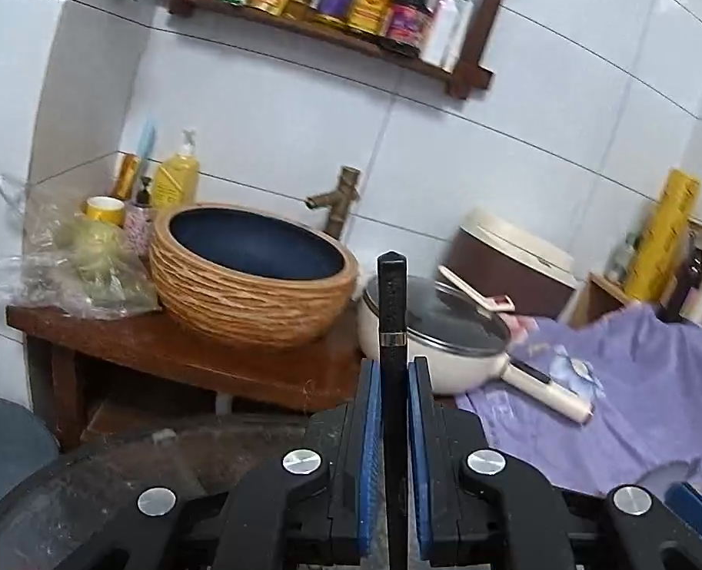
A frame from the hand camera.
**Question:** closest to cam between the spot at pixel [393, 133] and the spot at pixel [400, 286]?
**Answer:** spot at pixel [400, 286]

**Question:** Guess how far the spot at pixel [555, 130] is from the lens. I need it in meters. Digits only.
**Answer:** 1.067

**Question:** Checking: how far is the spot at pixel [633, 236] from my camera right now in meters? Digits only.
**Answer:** 1.168

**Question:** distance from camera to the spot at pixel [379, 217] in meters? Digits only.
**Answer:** 1.117

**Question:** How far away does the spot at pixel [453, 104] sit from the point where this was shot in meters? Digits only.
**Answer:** 1.026

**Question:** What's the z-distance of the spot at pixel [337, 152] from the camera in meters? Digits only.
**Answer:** 1.048

